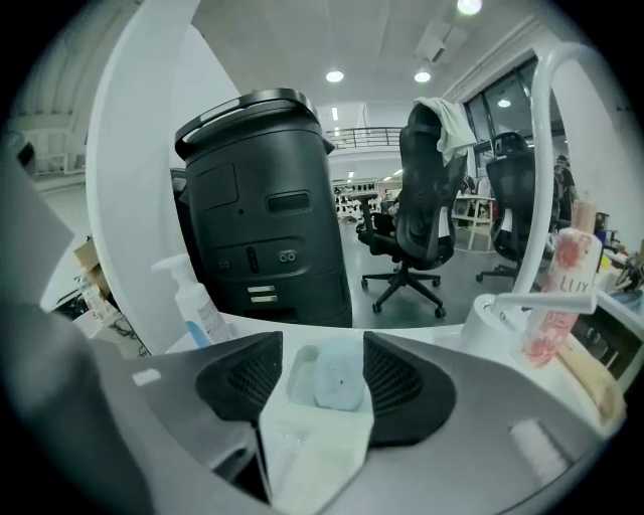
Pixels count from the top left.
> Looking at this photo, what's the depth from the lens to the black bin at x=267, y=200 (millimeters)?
Approximately 402 mm.
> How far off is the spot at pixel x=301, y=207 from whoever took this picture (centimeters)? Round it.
Roughly 42 cm.
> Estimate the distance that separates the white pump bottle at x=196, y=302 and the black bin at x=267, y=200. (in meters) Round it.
Roughly 0.32 m in a straight line.
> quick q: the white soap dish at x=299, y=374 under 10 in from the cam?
yes
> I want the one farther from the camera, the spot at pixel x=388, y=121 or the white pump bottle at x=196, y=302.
The spot at pixel x=388, y=121, by depth.
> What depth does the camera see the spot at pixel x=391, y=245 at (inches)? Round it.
About 31 in from the camera.
